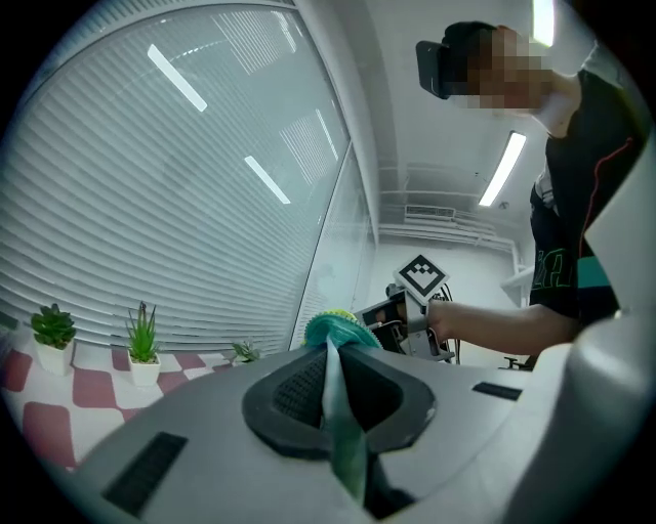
From where the camera sits, does pixel <273, 306> lie nearer than pixel <317, 189>?
Answer:
yes
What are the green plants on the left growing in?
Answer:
The plants on the left are in white pots.
How far does the camera sit from pixel <369, 218>, in inches? Leave out the unit.
Answer:
82.6
depth from camera for the point at <335, 337>
In inches, please. Leave out the unit.
Answer:
3.9
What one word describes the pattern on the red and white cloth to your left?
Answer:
Checkered
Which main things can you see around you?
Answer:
Potted plants, window blinds, a person, ceiling lights, a black-and-white marker
Tell me how far into the scene pixel <201, 360> sits, measured from the camera. In inches, please. Leave out the unit.
Answer:
10.8
